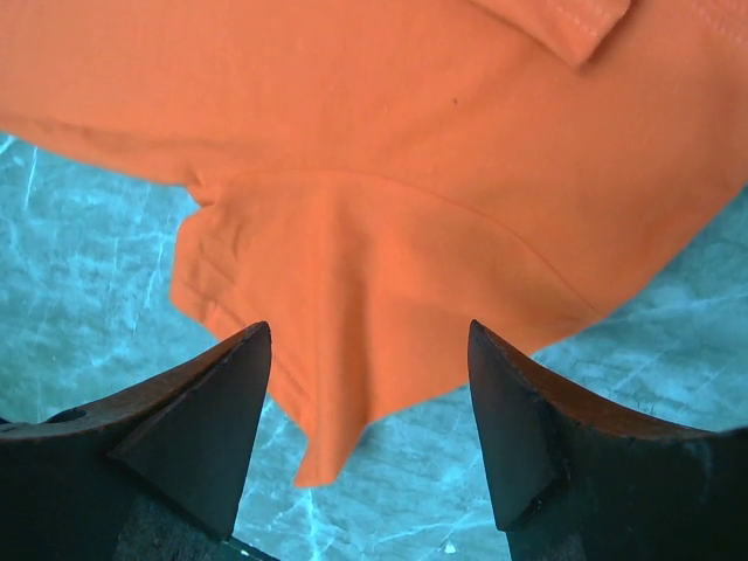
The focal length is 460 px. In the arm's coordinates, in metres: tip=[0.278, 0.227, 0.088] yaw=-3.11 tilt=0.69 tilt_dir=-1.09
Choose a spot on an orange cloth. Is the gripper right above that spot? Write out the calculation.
Orange cloth: at (406, 168)
Spot straight below the gripper: (427, 277)
Offset right in the image ≈ -0.010 m
Offset up in the image ≈ 0.050 m
Image right, in the arm's axes = (cos(yaw), sin(yaw)) = (cos(-3.11), sin(-3.11)) = (-1.000, -0.032)
Image up, in the arm's axes = (-sin(yaw), cos(yaw)) = (0.032, -1.000)
Move = offset right × image right + offset up × image up = -0.010 × (-1.000, -0.032) + 0.050 × (0.032, -1.000) = (0.012, -0.050) m
Goal = tip + move = (0.278, 0.227) + (0.012, -0.050) = (0.290, 0.177) m
Distance to move = √(0.012² + (-0.050)²) = 0.051 m
Lined up (within 0.02 m)? 0.051 ≥ 0.02, so no
